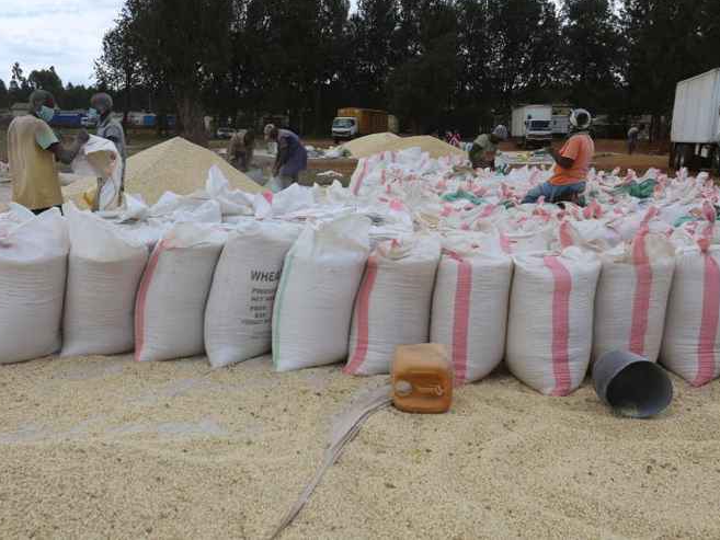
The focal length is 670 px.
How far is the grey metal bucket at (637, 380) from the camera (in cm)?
253.1
